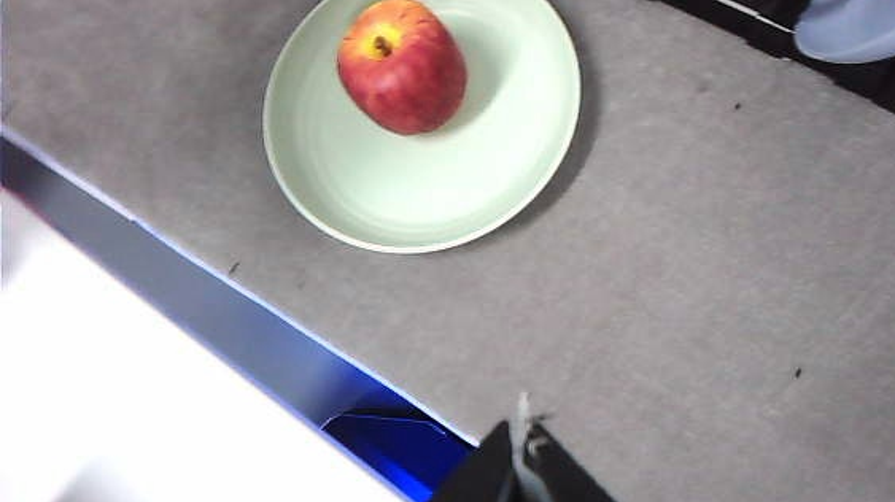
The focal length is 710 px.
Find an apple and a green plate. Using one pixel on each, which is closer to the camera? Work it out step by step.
Apple: at (401, 65), depth ≈ 40.0 cm
Green plate: at (375, 188), depth ≈ 45.8 cm
Depths: 40.0 < 45.8
Closer: apple
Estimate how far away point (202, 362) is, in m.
0.446
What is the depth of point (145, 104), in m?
0.499
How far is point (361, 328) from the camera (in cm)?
44.1
